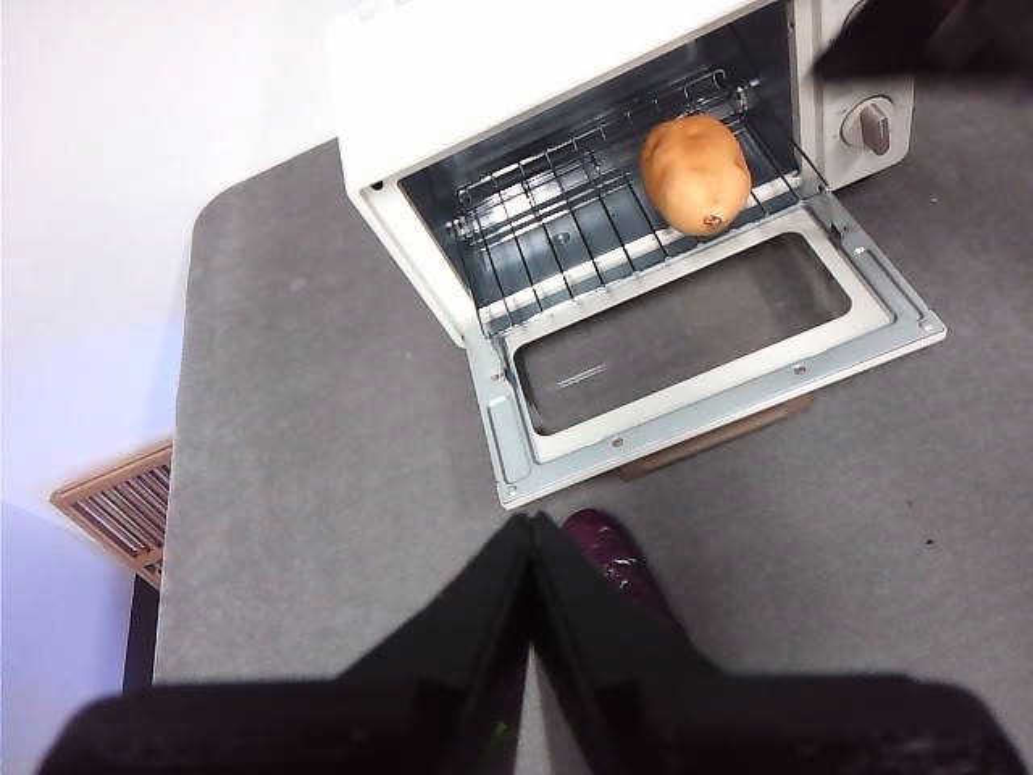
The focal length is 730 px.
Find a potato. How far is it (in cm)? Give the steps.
Position in the image: (694, 171)
Edge pixels: (677, 119), (716, 235)
Apparent span = sqrt((716 - 677)**2 + (235 - 119)**2) = 122 px
Real span ~ 8.2 cm
Depth = focal length * real span / apparent span = 730 * 8.2 / 122 = 49.1 cm
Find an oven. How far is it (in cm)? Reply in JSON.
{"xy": [486, 49], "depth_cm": 46.7}
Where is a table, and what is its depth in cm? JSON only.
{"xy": [309, 420], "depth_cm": 64.1}
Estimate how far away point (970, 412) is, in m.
0.452
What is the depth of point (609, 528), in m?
0.454
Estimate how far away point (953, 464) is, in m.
0.439
